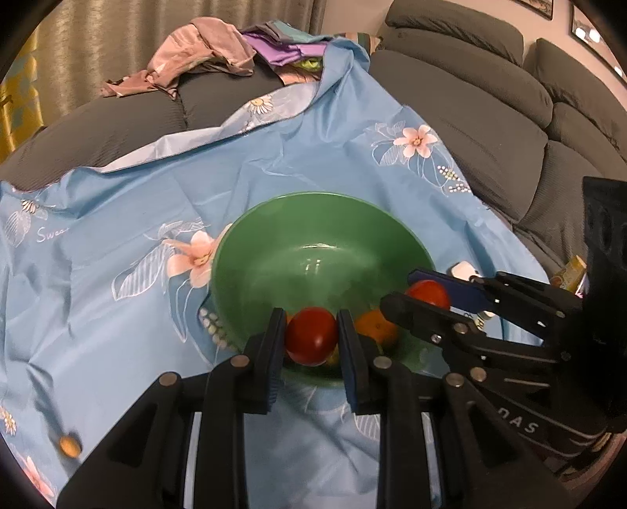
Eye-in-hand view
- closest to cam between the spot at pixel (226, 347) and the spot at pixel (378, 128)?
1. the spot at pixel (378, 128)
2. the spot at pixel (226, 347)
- 2
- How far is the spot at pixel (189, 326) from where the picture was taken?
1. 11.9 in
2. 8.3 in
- 2
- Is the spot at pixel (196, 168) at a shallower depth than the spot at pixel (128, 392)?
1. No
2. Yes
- 1
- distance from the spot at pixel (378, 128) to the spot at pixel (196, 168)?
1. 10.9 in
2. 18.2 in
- 2
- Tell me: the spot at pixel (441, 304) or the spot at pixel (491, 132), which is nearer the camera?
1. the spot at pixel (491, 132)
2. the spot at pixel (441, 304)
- 2
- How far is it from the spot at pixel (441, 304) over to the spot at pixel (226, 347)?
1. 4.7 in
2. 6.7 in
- 2
